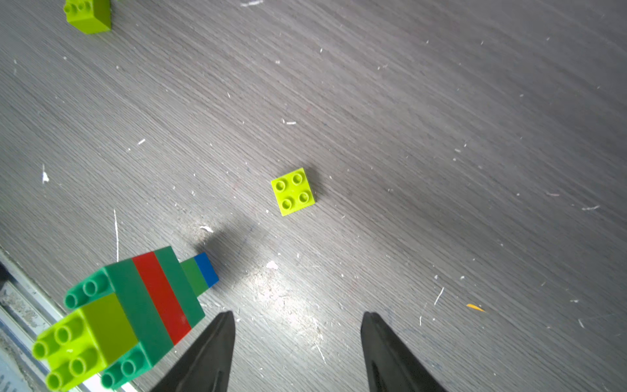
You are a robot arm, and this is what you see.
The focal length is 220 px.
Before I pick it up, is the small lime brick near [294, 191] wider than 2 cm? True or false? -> true
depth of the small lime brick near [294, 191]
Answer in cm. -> around 19.3 cm
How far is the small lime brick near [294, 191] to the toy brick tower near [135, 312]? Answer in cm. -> around 13.1 cm
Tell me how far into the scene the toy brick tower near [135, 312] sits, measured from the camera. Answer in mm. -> around 132 mm
